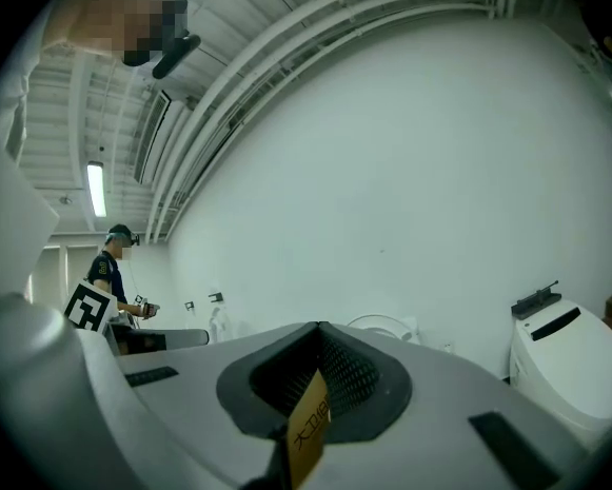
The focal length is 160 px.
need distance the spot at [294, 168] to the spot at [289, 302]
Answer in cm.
93.9 centimeters.
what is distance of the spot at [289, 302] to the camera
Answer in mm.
1083 millimeters.
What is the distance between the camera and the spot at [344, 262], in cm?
85.7 centimeters.
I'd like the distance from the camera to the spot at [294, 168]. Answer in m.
1.036 meters.
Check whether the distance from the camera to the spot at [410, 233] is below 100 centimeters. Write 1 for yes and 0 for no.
1
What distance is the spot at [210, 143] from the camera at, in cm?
142.3 centimeters.
